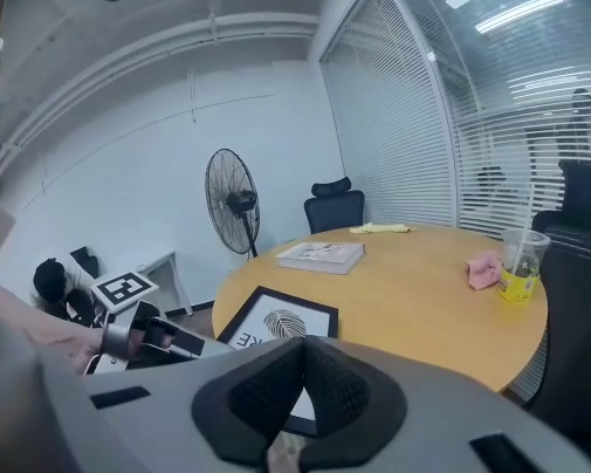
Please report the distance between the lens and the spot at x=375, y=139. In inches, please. 44.0 in
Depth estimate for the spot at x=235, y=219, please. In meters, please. 1.344 m
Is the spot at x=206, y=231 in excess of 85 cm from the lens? yes
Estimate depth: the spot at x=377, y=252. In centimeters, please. 57.3 cm
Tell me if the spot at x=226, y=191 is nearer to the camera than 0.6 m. no
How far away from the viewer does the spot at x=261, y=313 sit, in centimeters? 26.1 cm
